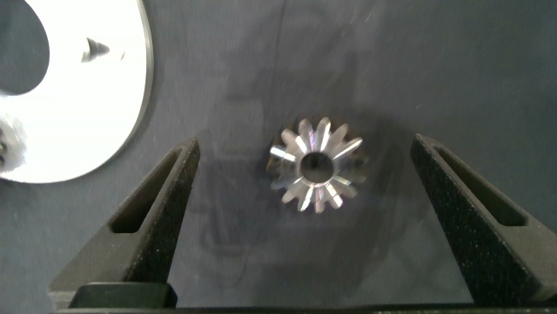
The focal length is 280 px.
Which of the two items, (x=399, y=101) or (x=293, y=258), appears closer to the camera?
(x=399, y=101)

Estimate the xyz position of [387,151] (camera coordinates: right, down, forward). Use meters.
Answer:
(0.053, -0.003, 0.141)

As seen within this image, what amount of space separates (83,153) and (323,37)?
0.13 m

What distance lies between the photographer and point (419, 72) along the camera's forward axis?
12.8cm

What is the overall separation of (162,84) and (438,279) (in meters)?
0.18

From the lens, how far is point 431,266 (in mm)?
161

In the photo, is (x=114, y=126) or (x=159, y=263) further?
(x=114, y=126)

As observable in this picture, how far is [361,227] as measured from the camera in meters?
0.15

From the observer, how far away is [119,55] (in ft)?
0.42

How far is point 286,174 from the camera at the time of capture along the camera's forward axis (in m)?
0.12

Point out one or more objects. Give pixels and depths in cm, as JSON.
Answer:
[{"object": "carrier disc", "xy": [105, 96], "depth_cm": 13.3}, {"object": "loose planetary gear", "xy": [318, 164], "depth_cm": 12.3}]

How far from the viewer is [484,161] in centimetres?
14.0

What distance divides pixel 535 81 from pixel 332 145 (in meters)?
0.10

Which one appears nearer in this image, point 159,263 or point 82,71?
point 159,263

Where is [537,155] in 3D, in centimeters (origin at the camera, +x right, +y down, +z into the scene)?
(12.5, -0.1, 13.7)

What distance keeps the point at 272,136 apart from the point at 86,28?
0.316 ft

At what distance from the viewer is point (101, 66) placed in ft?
0.42

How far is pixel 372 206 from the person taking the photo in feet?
0.49
